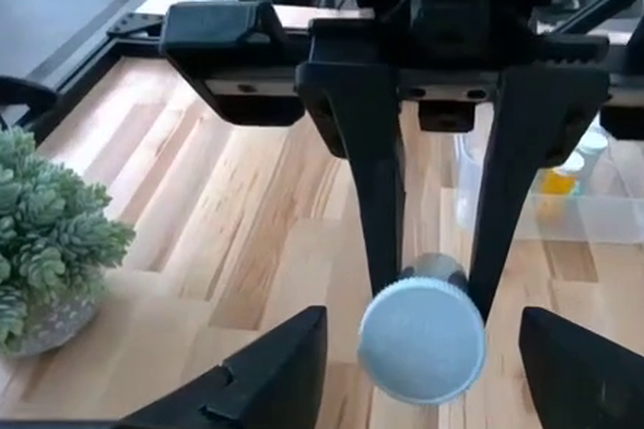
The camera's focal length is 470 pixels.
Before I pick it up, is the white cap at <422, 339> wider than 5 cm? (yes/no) No.
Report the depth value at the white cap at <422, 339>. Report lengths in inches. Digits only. 3.9
